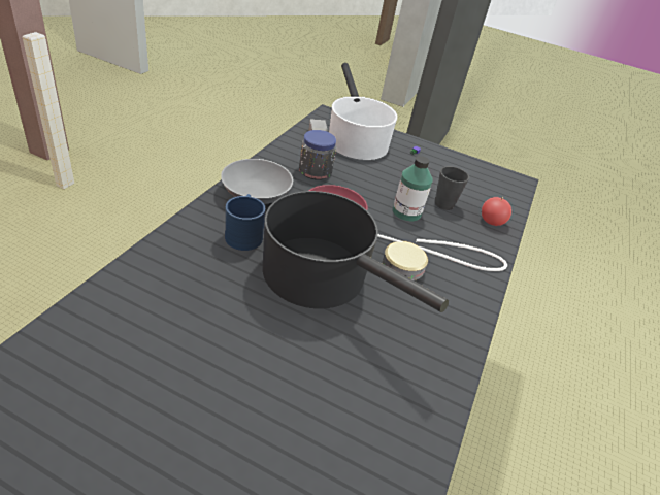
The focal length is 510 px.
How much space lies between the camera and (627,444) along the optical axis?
157.5 cm

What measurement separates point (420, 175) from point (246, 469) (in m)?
0.677

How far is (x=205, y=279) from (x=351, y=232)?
0.952ft

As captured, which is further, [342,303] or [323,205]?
[323,205]

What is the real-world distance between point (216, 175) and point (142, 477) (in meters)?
1.852

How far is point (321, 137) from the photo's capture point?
1185mm

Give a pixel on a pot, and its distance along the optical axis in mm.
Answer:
[365,113], 1418 mm

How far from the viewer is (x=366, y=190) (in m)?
1.217

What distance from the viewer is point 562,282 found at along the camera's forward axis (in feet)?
7.019

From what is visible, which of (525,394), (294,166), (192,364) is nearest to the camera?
(192,364)

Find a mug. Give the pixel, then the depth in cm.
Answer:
(241, 228), 95.5 cm

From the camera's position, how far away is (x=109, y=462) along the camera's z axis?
0.647m

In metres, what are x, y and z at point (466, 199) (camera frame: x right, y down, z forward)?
(0.333, -0.117, 1.252)

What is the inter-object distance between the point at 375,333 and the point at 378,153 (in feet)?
1.974

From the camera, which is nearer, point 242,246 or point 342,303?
point 342,303

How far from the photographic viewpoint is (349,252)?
3.368 feet

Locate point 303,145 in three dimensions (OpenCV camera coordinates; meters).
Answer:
(-0.061, -0.234, 1.182)

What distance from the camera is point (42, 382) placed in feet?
2.355

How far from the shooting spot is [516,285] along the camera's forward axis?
2080 mm

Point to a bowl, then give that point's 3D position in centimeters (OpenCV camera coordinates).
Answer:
(257, 179), at (-16.5, -15.4, 116.9)

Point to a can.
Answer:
(405, 259)
